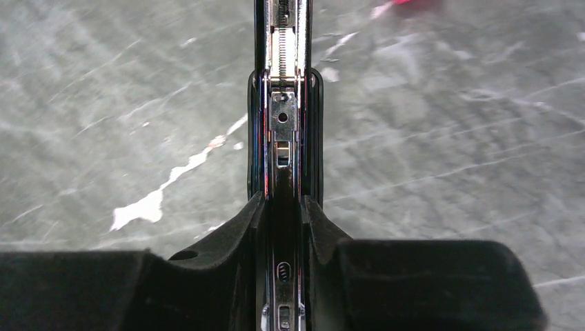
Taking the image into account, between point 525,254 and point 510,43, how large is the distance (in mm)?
111

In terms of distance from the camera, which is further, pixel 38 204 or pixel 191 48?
pixel 38 204

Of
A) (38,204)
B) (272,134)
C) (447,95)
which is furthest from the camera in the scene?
(38,204)

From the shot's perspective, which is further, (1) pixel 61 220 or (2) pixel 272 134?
(1) pixel 61 220

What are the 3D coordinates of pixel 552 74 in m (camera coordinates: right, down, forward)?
(0.125, -0.044, 0.145)

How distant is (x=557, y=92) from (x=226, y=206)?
7.05 inches

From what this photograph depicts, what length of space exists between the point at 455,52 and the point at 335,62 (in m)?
0.059

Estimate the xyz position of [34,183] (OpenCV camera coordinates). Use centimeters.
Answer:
(-15.3, 1.1, 17.1)

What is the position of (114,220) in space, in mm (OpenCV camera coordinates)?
(-106, 33, 172)

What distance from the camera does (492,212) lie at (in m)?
0.158

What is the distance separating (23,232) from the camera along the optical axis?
0.582ft

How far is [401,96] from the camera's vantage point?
0.496 feet

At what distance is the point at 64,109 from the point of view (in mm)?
163

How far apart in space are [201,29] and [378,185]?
0.122m

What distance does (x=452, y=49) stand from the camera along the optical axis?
14.6cm

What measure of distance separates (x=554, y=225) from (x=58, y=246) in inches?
11.09

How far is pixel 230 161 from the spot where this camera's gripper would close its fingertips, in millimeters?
39

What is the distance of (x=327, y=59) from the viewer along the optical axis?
15.0 cm

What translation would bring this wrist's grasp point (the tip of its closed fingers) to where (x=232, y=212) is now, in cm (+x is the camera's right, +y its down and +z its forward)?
(-3.1, 0.8, 1.8)

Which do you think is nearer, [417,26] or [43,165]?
[417,26]

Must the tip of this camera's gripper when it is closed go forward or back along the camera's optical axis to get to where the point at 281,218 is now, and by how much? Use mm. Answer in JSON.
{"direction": "back", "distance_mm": 40}

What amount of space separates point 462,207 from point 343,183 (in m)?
0.065

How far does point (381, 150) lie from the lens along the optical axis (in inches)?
6.15

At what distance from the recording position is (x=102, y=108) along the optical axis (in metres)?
0.161

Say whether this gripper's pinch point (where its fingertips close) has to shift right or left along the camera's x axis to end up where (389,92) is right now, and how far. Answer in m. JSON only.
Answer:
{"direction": "right", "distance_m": 0.052}

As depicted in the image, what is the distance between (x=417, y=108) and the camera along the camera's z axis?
0.152 m

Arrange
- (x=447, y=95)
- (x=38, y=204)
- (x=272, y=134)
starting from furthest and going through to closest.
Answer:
(x=38, y=204) → (x=447, y=95) → (x=272, y=134)
